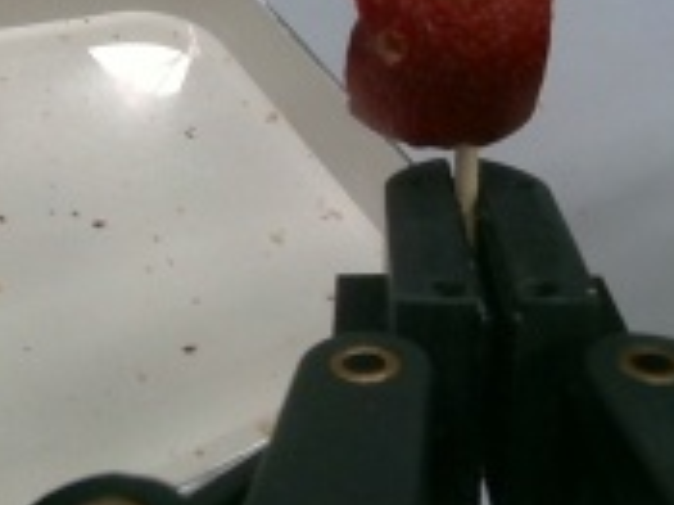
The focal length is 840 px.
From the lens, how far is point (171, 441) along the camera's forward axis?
6.25 inches

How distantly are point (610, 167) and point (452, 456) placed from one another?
0.20m

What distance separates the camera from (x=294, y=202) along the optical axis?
0.677ft

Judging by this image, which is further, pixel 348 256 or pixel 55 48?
pixel 55 48

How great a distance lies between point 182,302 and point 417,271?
105 mm

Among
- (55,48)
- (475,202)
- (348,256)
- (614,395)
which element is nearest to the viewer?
(614,395)

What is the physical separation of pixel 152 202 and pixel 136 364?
0.142ft

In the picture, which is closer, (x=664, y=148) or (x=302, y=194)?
(x=302, y=194)

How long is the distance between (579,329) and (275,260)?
4.83 inches

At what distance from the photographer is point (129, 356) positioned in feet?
0.55

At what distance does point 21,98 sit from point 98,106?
0.059 feet

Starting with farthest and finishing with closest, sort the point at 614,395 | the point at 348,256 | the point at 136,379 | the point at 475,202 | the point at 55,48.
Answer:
the point at 55,48, the point at 348,256, the point at 136,379, the point at 475,202, the point at 614,395

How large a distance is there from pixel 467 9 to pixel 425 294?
0.03 meters

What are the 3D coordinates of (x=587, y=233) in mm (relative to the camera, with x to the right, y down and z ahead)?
(70, -6, 231)

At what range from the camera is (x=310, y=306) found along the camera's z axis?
0.612 ft

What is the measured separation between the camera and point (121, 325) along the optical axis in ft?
0.56

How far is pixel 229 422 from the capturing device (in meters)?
0.16

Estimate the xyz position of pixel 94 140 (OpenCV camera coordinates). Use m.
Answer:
(-0.058, -0.027, 0.203)

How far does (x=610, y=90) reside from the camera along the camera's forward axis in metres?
0.29

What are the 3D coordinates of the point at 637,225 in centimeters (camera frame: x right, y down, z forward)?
(8.8, -0.8, 24.0)

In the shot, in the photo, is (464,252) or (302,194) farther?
(302,194)

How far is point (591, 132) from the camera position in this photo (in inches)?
10.41

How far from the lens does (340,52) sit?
259mm
